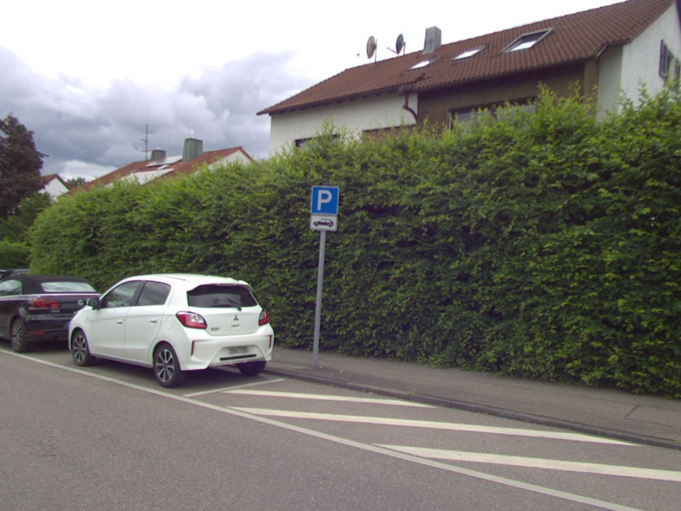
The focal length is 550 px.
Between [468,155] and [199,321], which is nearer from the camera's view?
[199,321]

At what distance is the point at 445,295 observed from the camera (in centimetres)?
879

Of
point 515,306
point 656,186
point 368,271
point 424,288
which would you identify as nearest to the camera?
point 656,186

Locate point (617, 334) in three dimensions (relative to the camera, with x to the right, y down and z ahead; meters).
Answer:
(3.54, 0.98, 7.09)

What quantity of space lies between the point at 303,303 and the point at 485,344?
357 centimetres

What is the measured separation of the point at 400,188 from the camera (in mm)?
9582

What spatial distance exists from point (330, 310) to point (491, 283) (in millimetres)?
3138

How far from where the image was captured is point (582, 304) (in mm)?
7467

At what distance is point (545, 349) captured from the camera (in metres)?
7.59

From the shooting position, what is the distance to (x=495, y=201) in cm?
844

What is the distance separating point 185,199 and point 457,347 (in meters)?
8.21

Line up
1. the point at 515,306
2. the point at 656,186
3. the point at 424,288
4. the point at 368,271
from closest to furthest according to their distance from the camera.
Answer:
the point at 656,186, the point at 515,306, the point at 424,288, the point at 368,271

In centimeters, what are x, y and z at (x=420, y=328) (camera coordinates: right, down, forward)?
(132, 117, 907)

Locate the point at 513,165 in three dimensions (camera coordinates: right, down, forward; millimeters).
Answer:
(2629, -1333, 8382)

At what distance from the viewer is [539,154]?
27.5 feet

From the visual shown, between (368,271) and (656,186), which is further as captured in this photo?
(368,271)

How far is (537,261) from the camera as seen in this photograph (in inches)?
312

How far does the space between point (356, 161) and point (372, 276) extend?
214cm

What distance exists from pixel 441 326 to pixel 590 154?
3190 millimetres

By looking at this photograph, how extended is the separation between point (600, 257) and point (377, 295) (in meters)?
3.58

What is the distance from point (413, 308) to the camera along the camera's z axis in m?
9.04

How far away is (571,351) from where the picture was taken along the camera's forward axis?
24.3 ft

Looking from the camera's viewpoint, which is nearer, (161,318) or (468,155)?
(161,318)
